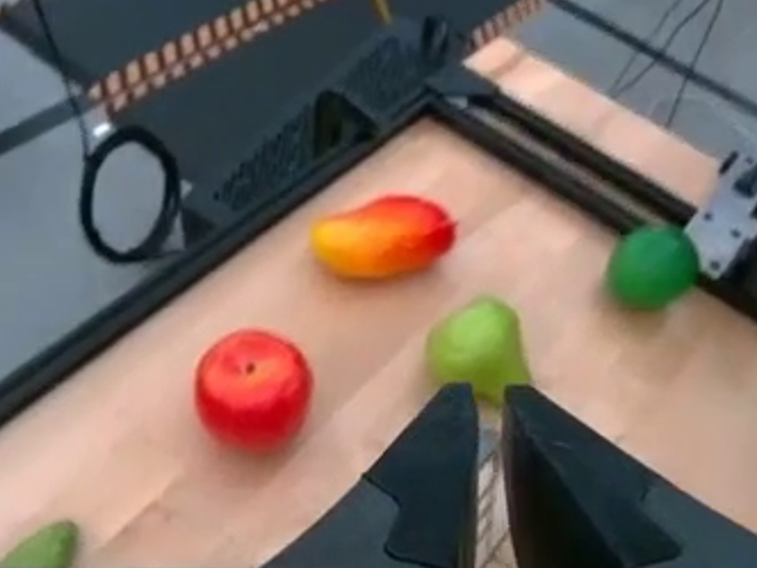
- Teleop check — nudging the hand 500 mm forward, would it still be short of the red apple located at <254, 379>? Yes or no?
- No.
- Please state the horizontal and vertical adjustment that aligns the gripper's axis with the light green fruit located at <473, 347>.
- Right: 22 mm, down: 165 mm.
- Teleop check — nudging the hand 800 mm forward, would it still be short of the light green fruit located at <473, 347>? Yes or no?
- No.
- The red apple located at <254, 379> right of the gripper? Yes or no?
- No.
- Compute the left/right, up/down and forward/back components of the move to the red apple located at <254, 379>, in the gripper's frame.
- Left: 120 mm, down: 160 mm, forward: 325 mm.
